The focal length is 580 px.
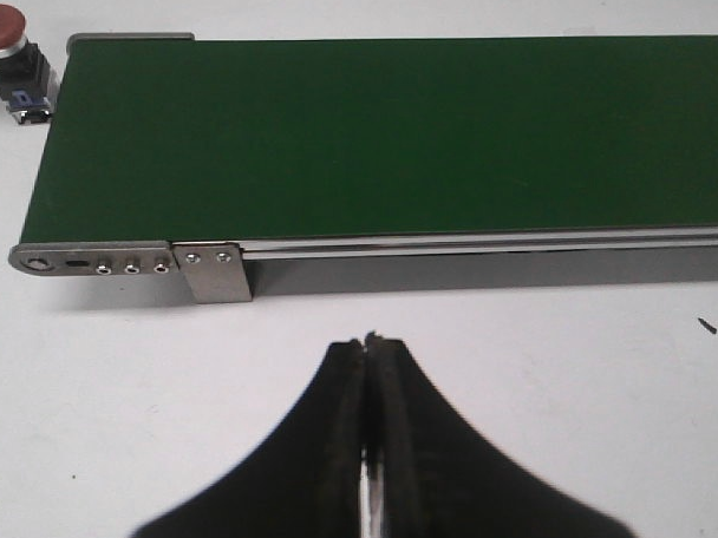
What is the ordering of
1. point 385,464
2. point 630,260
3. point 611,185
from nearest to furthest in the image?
point 385,464, point 611,185, point 630,260

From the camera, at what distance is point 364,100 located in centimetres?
35.7

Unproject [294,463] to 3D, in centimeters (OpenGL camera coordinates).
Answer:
(-0.8, -2.3, -7.0)

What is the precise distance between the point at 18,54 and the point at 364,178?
247mm

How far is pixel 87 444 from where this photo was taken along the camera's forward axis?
32.4 centimetres

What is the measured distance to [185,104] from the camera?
1.149 feet

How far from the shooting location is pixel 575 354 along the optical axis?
36.1 centimetres

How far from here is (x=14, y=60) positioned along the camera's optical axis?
381mm

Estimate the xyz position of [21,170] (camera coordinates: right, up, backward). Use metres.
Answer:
(-0.234, 0.069, -0.407)

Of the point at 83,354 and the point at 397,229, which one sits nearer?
the point at 397,229

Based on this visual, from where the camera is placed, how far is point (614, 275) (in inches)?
15.33

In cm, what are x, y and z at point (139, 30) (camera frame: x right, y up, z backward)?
(-18.0, 19.6, -47.6)

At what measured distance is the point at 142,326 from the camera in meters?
0.357

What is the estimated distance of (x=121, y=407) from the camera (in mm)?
334

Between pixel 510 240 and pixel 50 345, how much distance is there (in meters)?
0.273

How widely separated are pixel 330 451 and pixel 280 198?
25.8 cm

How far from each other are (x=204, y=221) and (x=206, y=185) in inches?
0.94

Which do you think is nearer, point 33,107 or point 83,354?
point 83,354

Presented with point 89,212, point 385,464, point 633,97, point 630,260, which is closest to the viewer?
point 385,464

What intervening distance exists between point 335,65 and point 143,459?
0.851ft

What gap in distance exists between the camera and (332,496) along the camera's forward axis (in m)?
0.062

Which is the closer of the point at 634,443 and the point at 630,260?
the point at 634,443

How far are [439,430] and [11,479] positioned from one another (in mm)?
317
